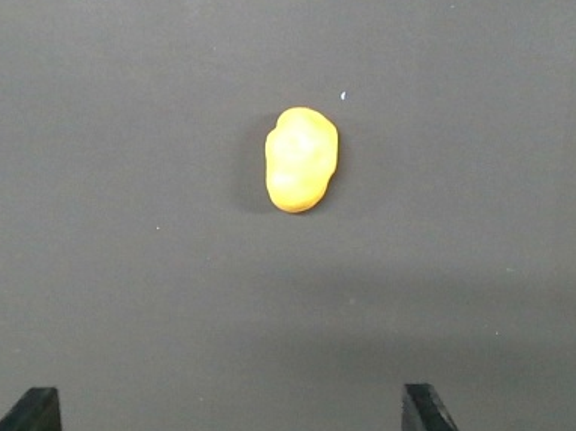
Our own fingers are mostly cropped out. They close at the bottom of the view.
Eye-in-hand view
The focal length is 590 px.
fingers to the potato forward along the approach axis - 349mm
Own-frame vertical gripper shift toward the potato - Up
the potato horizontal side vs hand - Right
